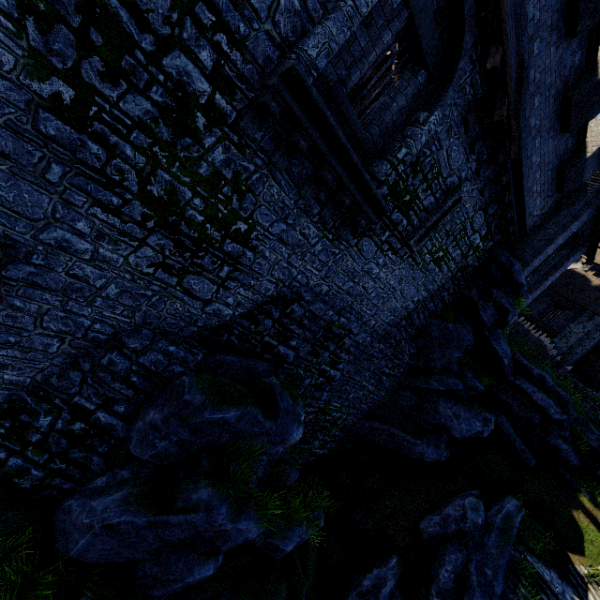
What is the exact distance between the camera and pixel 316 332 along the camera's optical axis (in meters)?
9.71

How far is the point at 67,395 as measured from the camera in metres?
6.87

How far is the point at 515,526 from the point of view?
12.1 meters

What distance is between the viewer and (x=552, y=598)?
11320mm

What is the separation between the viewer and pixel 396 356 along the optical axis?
13625 mm

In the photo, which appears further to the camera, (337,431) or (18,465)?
(337,431)

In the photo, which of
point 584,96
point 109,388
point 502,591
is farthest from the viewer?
point 502,591

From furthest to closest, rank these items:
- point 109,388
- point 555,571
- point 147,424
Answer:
point 555,571 → point 109,388 → point 147,424

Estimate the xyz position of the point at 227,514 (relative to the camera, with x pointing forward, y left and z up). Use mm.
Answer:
(6531, 1582, -4664)

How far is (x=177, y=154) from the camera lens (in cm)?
536

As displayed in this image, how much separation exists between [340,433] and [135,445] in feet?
33.2

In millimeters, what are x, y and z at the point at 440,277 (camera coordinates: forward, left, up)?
(12203, -5701, 934)

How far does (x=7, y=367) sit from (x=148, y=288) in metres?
3.18

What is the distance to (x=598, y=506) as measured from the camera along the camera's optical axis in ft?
52.5

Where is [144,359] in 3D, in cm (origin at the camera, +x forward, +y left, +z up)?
(707, 366, -140)

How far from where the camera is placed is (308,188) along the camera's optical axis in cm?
676

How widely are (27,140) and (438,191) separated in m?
9.53

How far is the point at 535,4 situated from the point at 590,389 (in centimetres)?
2583

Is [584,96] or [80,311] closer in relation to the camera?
[80,311]

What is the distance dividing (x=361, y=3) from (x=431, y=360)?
1315 centimetres

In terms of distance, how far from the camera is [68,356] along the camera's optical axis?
6676 mm

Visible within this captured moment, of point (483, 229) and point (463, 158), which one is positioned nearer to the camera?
point (463, 158)

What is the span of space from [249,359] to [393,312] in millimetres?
6381
